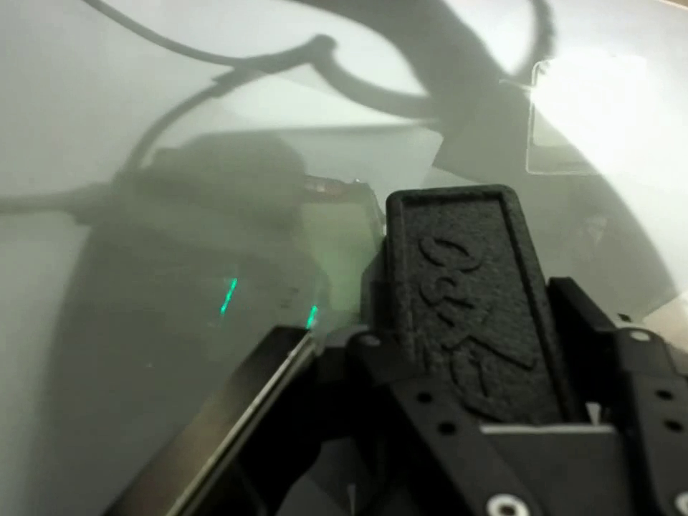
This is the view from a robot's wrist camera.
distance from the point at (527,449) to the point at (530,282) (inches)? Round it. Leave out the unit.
3
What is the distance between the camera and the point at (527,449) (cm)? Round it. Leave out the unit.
9
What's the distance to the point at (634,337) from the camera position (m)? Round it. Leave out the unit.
0.12
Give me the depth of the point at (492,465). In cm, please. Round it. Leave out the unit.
8
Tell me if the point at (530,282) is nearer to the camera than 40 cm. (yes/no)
yes
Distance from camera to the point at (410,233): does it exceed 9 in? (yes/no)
no
